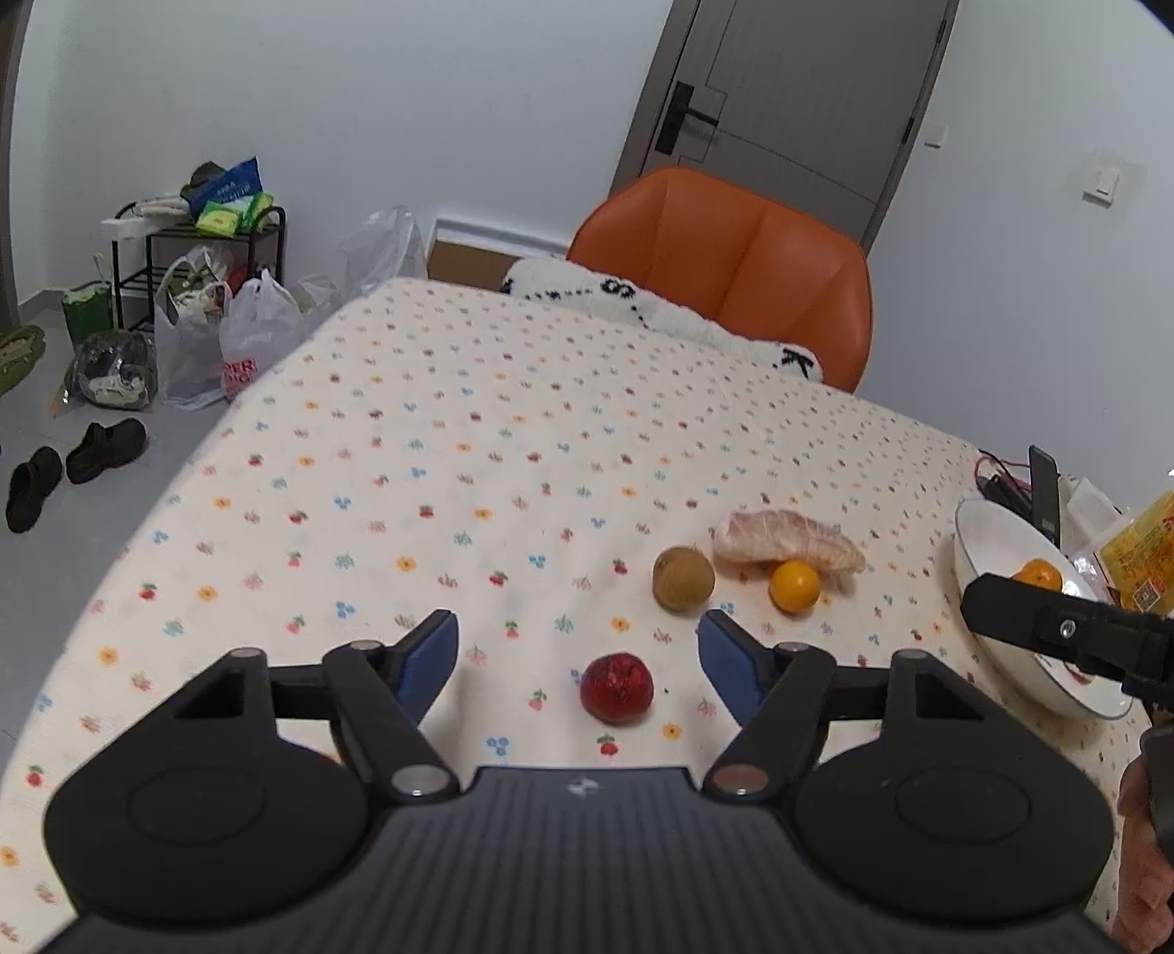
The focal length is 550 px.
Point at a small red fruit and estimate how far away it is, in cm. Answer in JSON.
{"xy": [617, 688], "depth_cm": 17.3}
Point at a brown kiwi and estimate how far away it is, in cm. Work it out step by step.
Position in the image: (683, 578)
Edge pixels: (684, 545), (684, 614)
Size in pixels = 614 - 545 = 69 px
Real size ≈ 3.0 cm
Depth = focal length * real size / size in pixels = 550 * 3.0 / 69 = 23.9 cm
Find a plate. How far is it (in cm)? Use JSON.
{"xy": [984, 544], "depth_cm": 33.2}
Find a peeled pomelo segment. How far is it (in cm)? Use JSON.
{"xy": [789, 549], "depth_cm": 25.4}
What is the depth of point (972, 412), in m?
1.082
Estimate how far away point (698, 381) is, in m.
0.438
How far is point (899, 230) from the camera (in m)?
1.387
